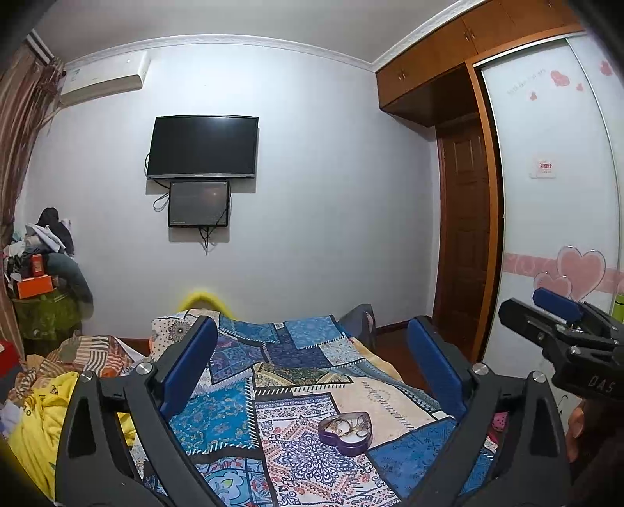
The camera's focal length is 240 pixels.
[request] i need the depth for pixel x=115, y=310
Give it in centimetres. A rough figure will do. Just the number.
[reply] 121
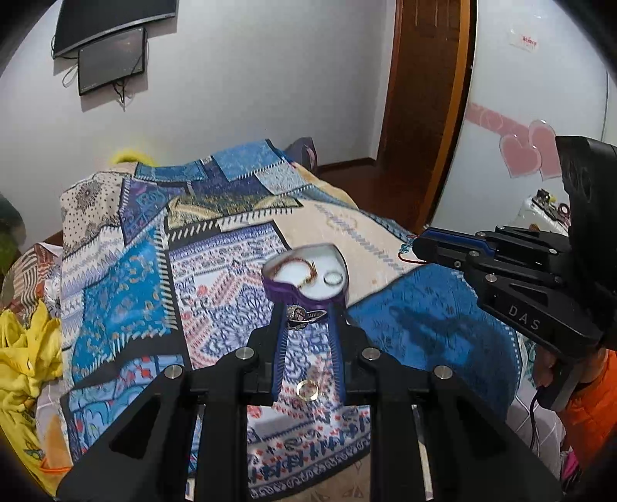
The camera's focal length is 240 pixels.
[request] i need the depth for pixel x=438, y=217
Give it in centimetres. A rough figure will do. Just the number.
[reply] 119
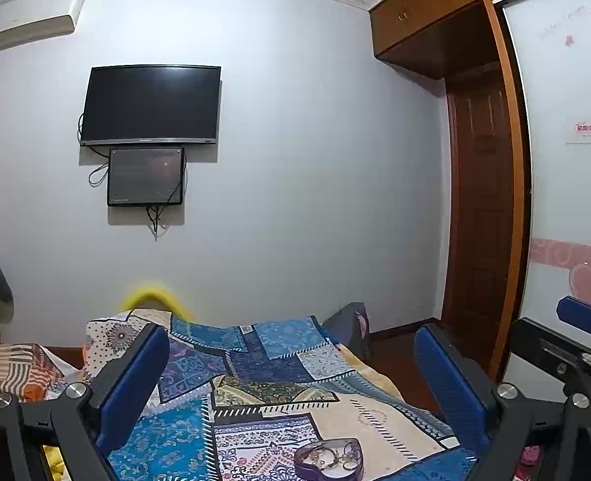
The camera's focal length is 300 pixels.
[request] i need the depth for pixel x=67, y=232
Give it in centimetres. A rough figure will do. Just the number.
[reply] 124
